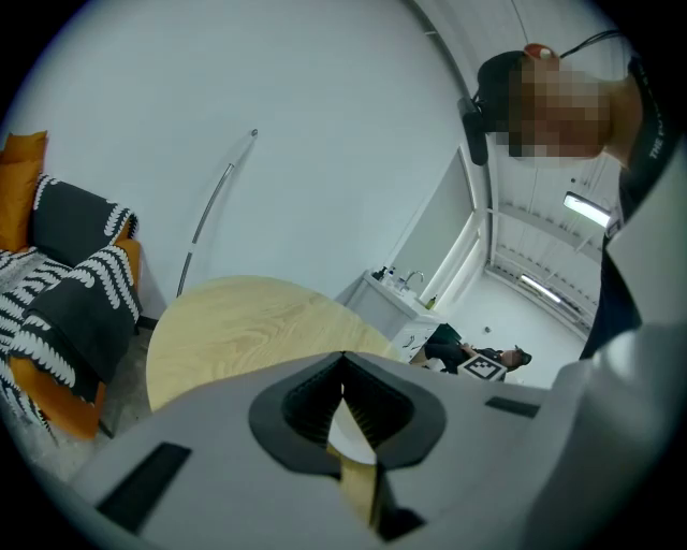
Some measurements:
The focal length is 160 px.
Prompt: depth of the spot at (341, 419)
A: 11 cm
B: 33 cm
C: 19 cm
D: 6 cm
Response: C

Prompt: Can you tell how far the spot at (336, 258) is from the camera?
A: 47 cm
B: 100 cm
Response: B

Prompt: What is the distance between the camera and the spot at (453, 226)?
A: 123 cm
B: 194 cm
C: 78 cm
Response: B

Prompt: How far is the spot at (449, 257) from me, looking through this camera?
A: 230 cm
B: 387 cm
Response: A

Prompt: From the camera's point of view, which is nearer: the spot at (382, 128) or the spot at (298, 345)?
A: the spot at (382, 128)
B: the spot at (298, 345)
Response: B

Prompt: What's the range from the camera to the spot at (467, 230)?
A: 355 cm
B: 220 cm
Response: B

